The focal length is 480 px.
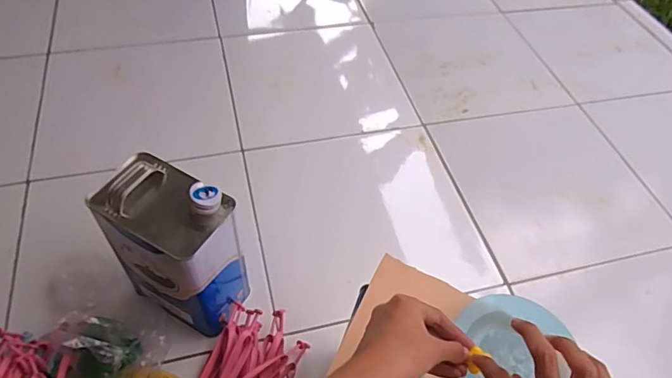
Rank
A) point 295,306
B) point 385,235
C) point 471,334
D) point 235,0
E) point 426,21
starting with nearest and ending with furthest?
point 471,334
point 295,306
point 385,235
point 426,21
point 235,0

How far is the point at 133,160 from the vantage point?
0.62 m

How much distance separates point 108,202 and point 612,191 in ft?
2.87

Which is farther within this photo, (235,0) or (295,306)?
(235,0)

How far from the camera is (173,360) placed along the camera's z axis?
69.1cm

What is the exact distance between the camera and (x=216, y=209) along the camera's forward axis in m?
0.58

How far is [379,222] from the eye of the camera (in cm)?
88.1

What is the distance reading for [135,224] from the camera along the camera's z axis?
57.7 centimetres

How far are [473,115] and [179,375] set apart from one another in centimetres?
77.1

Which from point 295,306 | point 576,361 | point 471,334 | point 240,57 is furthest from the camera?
point 240,57

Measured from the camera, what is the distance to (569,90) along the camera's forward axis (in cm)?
113.8

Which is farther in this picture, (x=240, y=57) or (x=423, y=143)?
(x=240, y=57)

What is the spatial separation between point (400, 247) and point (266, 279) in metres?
0.24

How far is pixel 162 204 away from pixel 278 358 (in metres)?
0.28

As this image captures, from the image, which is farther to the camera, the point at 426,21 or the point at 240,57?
the point at 426,21

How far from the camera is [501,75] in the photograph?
111.9cm

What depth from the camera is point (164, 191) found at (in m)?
0.61

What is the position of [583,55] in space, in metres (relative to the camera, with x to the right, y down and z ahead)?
(0.637, -0.344, 1.226)

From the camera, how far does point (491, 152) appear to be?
1.00 meters

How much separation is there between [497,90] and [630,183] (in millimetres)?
340

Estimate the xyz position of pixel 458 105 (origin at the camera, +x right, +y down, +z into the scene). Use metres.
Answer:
(0.275, -0.188, 1.070)

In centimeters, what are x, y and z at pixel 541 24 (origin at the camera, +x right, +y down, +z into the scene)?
(55.4, -44.3, 128.4)

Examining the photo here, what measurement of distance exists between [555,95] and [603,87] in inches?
6.06
